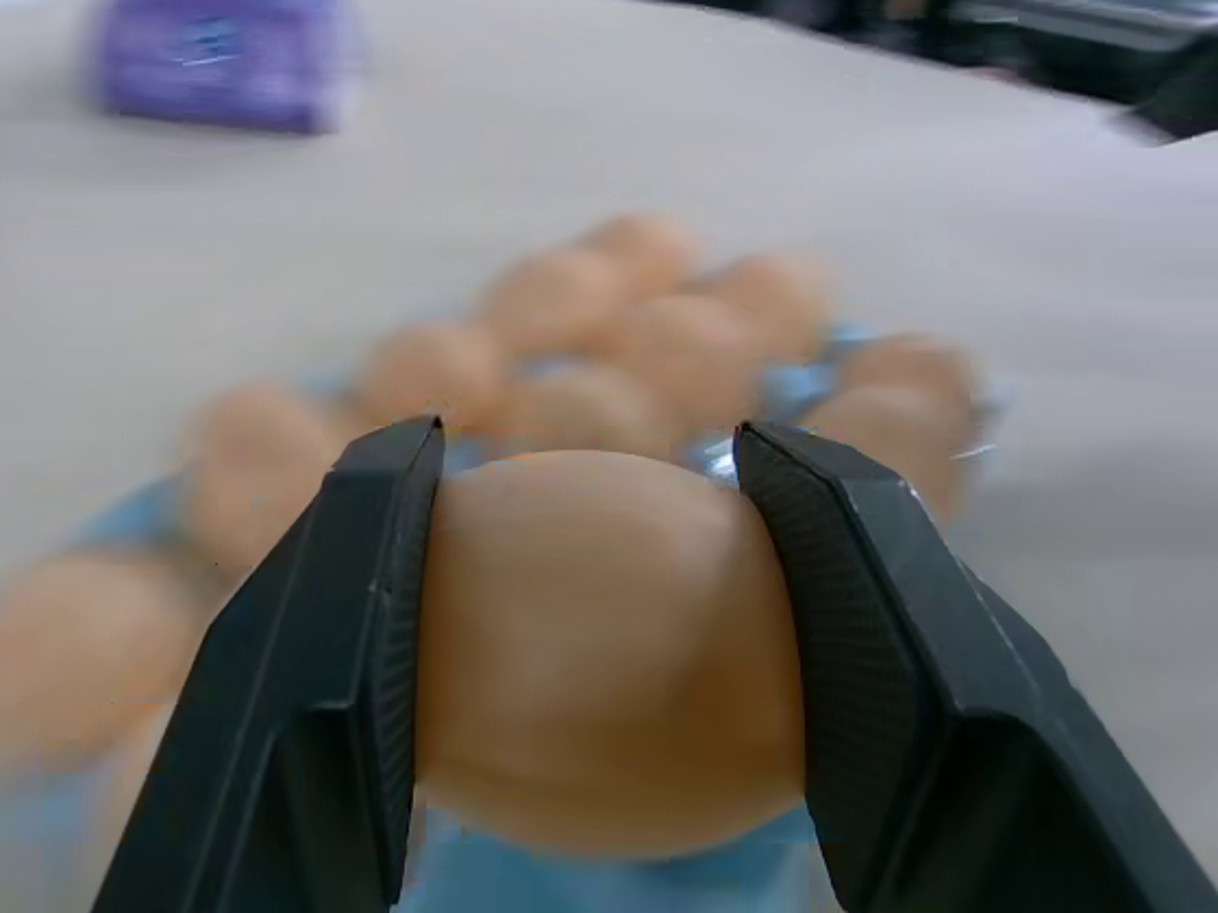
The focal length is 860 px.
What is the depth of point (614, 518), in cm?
8.4
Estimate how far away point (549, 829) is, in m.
0.077
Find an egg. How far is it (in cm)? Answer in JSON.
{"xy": [610, 690], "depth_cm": 7.5}
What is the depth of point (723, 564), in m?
0.081
